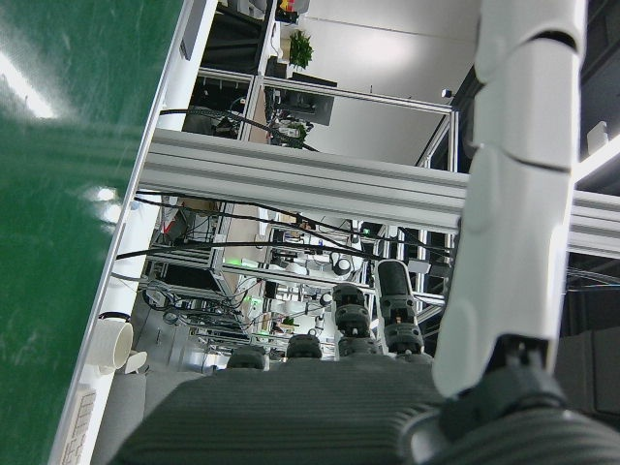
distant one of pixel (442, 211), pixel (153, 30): pixel (442, 211)
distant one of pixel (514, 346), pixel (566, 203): pixel (566, 203)
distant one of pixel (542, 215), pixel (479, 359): pixel (542, 215)
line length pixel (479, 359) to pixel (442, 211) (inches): 15.9
